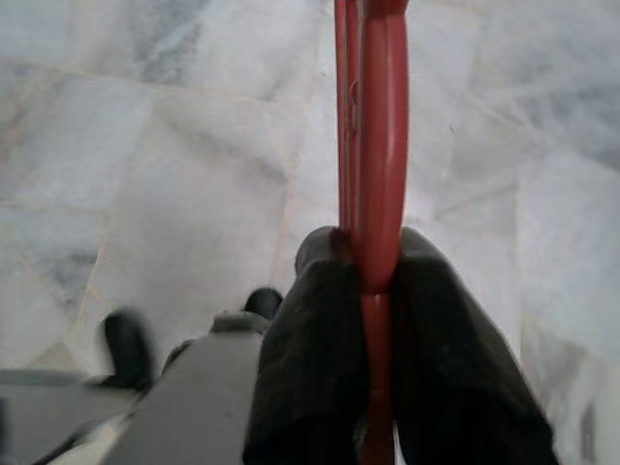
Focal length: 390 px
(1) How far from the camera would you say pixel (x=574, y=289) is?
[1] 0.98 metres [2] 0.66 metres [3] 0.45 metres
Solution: 2
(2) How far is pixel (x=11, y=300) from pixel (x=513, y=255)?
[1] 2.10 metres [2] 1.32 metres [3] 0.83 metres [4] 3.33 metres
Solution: 3
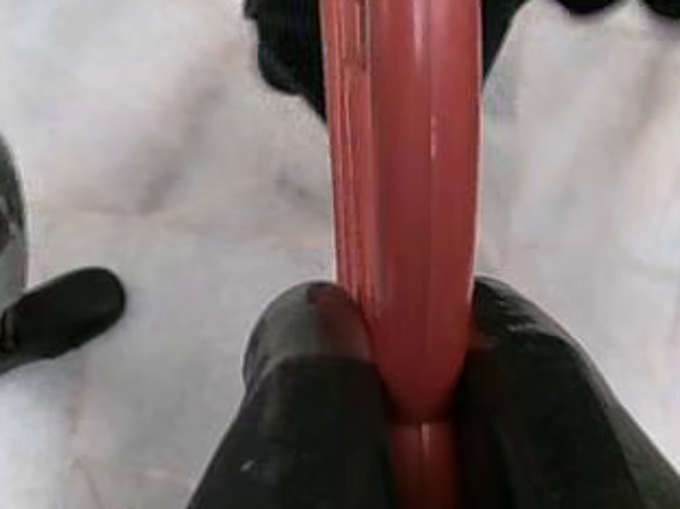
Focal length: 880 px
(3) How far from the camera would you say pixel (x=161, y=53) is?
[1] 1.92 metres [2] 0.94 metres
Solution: 2
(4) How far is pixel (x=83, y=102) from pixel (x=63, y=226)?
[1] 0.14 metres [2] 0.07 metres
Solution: 1
